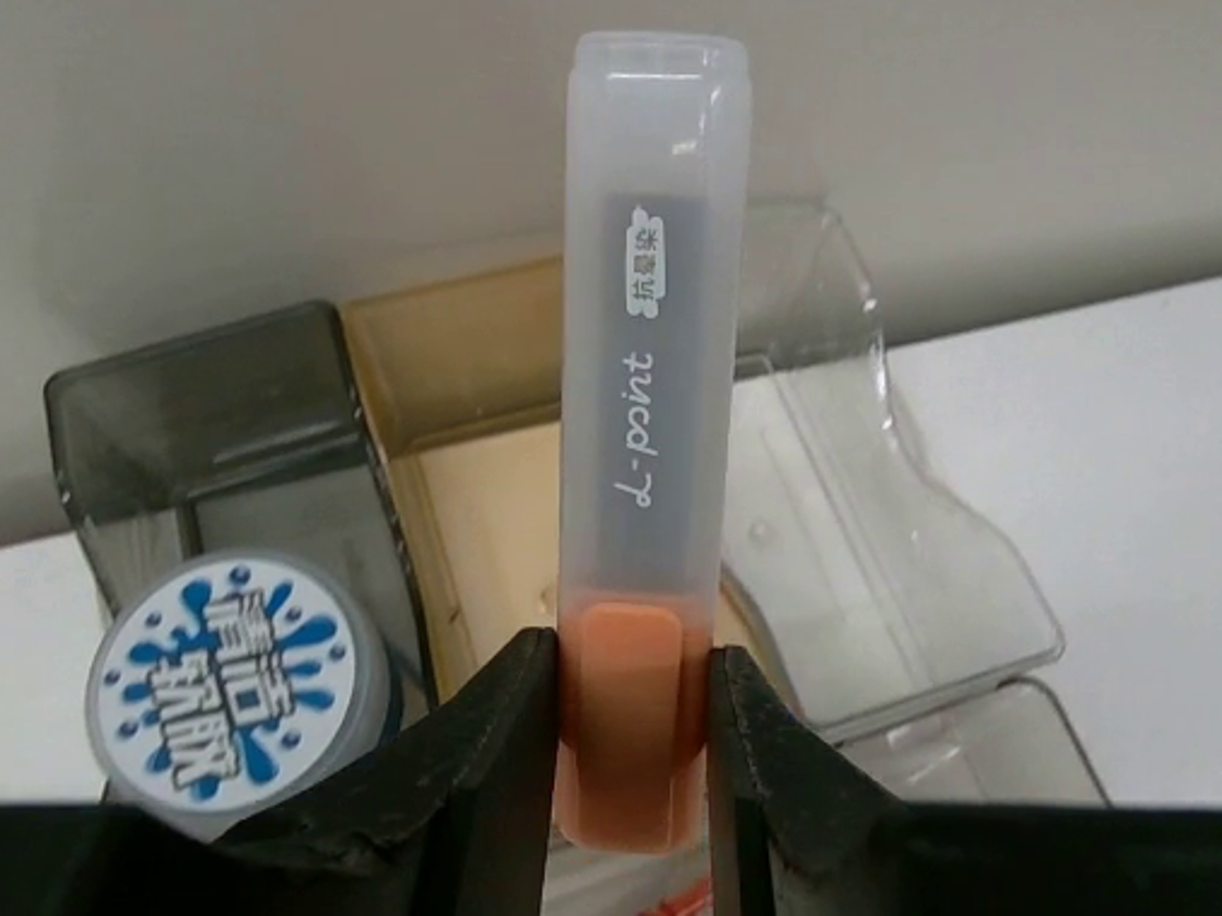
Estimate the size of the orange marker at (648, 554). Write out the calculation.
Actual size ≈ 11.1 cm
Opposite edges: (642, 849), (660, 35)
Apparent size = √((660 - 642)² + (849 - 35)²) = 814 px
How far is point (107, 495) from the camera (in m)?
0.26
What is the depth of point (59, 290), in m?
0.24
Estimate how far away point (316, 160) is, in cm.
22.8
